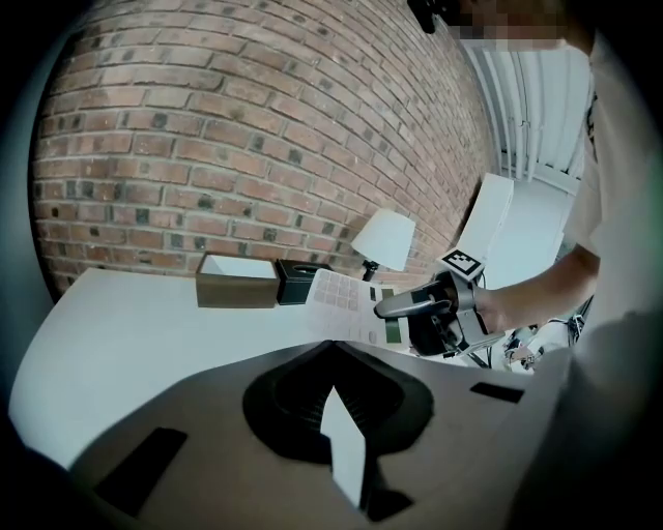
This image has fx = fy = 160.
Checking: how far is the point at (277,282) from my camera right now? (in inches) Roughly 14.9 in.
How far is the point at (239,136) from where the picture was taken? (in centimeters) 27.9 cm, roughly.
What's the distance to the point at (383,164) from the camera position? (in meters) 0.509 m.
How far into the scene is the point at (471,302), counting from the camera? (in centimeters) Around 15.3 cm.
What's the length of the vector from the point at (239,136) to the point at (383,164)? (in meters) About 0.478 m.
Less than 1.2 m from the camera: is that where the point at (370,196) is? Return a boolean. True
